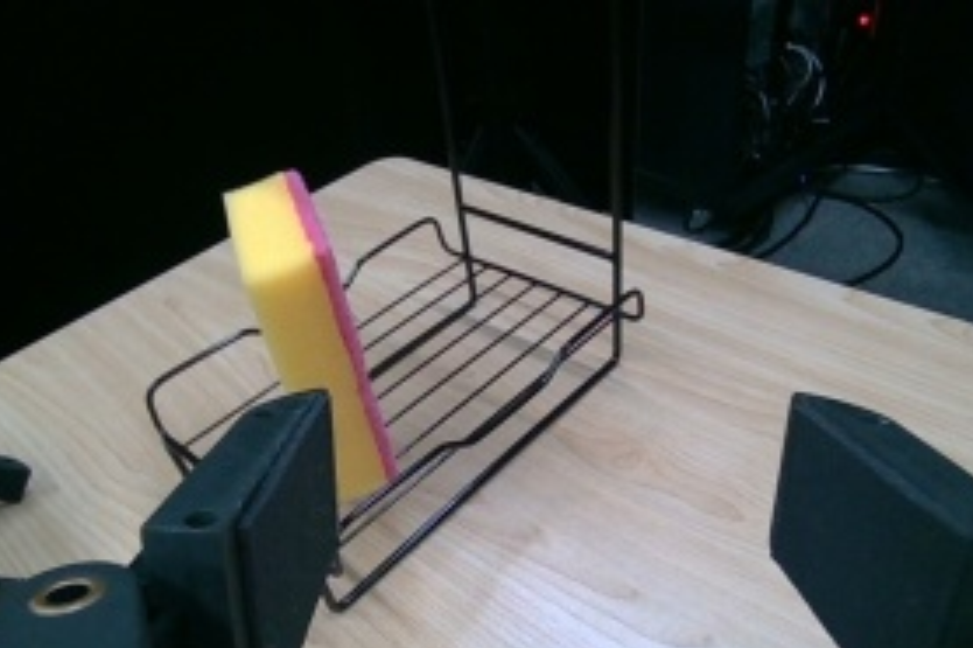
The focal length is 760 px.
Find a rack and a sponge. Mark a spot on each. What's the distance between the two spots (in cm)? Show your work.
Rack: at (488, 341), depth ≈ 43.4 cm
Sponge: at (281, 253), depth ≈ 23.7 cm
Gap in the image plane ≈ 6.3 cm
Depth gap = 43.4 - 23.7 = 19.7 cm
Total distance = √(gap in the image plane² + depth gap²) = √(6.3² + 19.7²) = 20.7 cm
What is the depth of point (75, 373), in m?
0.467
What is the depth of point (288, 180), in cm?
27.3
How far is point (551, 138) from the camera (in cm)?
156.9
